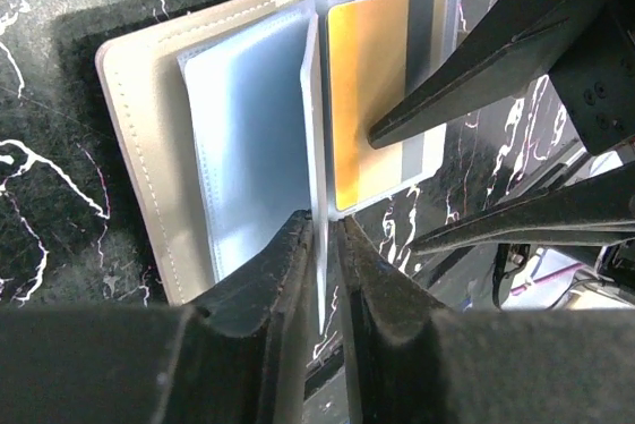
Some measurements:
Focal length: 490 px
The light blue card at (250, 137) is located 1.4 inches from the end effector's fingertips.
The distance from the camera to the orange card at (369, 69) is 7.0 inches.
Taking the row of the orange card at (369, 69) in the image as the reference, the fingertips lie below it.
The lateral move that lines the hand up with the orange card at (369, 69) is 0.7 inches to the right.
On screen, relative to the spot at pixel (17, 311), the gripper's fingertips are higher.
